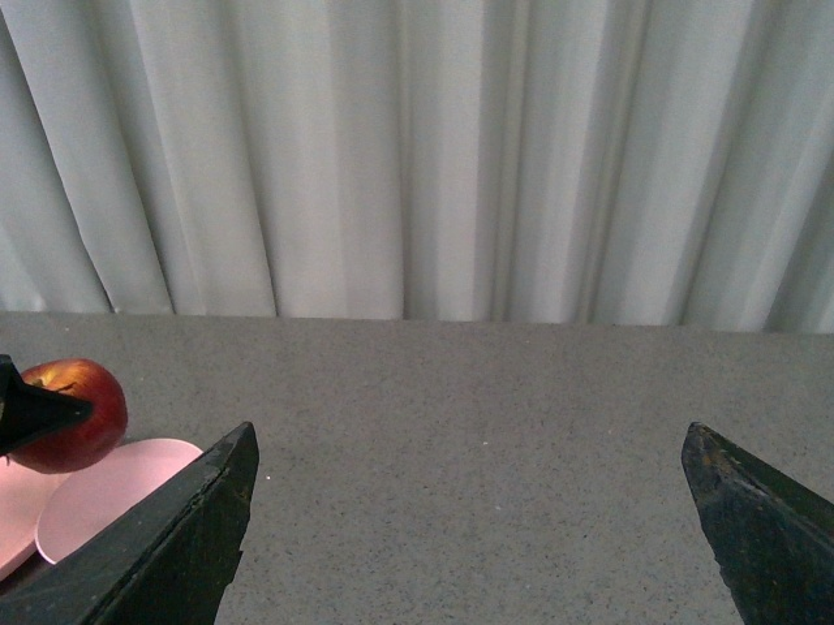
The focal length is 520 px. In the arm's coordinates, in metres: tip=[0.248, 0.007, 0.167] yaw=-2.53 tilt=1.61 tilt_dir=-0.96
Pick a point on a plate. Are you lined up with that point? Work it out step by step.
Plate: pixel (102, 491)
Spot straight below the gripper: below the picture
Gap right in the picture: about -0.278 m
Gap up in the picture: about 0.232 m
Picture right, in the arm's axes = (cos(yaw), sin(yaw)) = (cos(-2.53), sin(-2.53)) = (-0.819, -0.574)
Picture up, in the arm's axes = (-sin(yaw), cos(yaw)) = (0.574, -0.819)
Move = gap right * picture right + gap up * picture up = -0.278 * (-0.819, -0.574) + 0.232 * (0.574, -0.819) = (0.361, -0.030) m
Target = tip + move = (0.248, 0.007) + (0.361, -0.030) = (0.609, -0.023) m
Distance to move = sqrt(0.361^2 + (-0.030)^2) = 0.362 m
Lined up (within 0.02 m)? 0.362 >= 0.02, so no
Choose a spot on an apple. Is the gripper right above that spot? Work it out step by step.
Apple: pixel (73, 448)
Spot straight below the gripper: below the picture
Gap right in the picture: about -0.236 m
Gap up in the picture: about 0.176 m
Picture right, in the arm's axes = (cos(yaw), sin(yaw)) = (cos(-2.53), sin(-2.53)) = (-0.819, -0.574)
Picture up, in the arm's axes = (-sin(yaw), cos(yaw)) = (0.574, -0.819)
Move = gap right * picture right + gap up * picture up = -0.236 * (-0.819, -0.574) + 0.176 * (0.574, -0.819) = (0.294, -0.009) m
Target = tip + move = (0.248, 0.007) + (0.294, -0.009) = (0.542, -0.002) m
Distance to move = sqrt(0.294^2 + (-0.009)^2) = 0.294 m
Lined up (within 0.02 m)? 0.294 >= 0.02, so no
